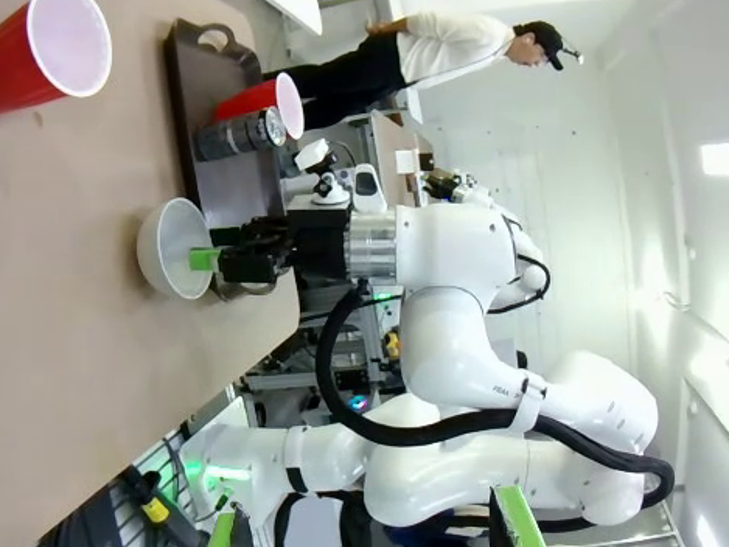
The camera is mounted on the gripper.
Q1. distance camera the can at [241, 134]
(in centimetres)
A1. 73.2 centimetres

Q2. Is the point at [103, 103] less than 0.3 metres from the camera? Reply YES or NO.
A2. NO

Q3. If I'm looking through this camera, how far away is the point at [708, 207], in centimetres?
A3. 292.7 centimetres

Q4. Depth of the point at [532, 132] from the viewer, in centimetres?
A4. 430.6 centimetres

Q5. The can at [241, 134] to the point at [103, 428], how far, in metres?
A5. 0.416 metres

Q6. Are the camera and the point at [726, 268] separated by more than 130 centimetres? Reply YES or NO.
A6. YES

